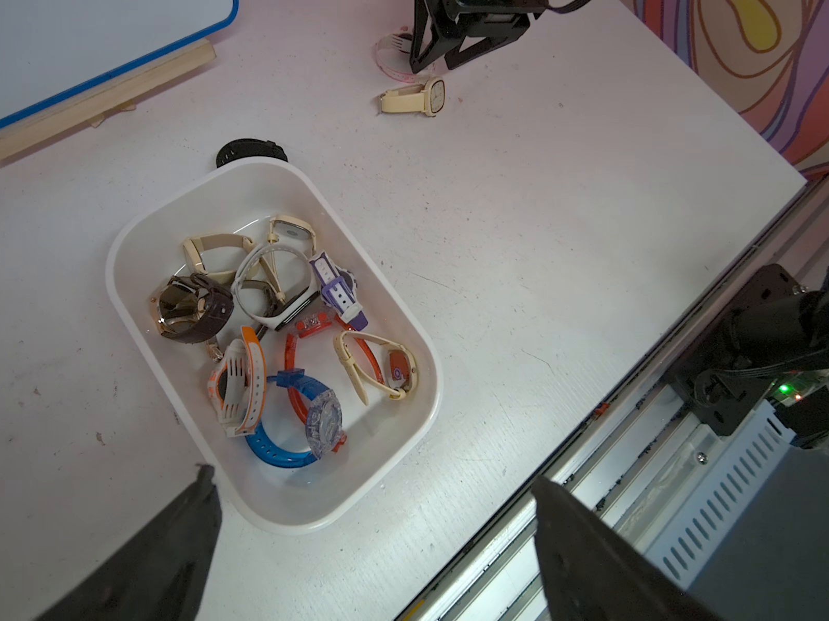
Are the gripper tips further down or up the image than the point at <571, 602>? Up
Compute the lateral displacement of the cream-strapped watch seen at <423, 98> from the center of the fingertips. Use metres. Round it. Right: 0.06 m
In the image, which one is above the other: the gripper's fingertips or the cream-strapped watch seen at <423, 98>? The cream-strapped watch seen at <423, 98>
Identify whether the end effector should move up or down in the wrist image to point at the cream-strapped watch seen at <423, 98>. Up
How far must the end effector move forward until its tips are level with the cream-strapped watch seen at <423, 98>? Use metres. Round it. 0.36 m
